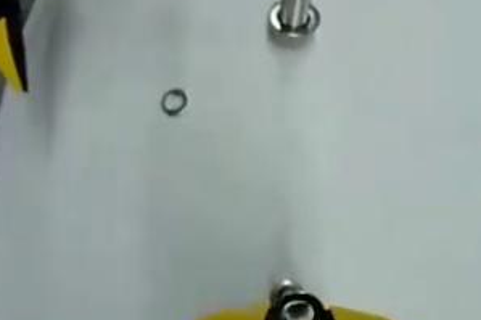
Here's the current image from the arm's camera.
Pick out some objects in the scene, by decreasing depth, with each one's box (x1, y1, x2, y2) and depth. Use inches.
- small metal ring: [269, 3, 320, 39], 8.6 in
- small metal ring: [161, 88, 188, 117], 8.4 in

